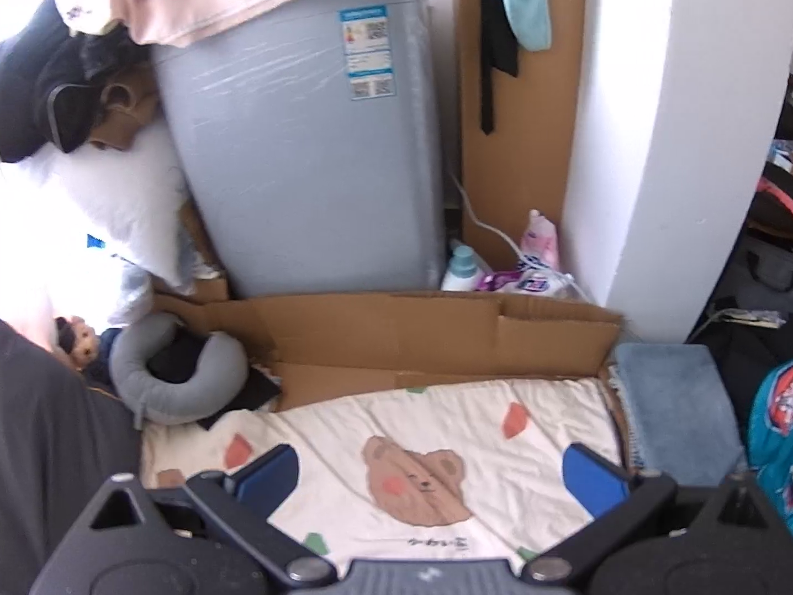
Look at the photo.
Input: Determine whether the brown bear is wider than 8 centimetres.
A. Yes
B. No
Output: A
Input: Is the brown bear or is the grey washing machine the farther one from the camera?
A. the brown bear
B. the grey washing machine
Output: A
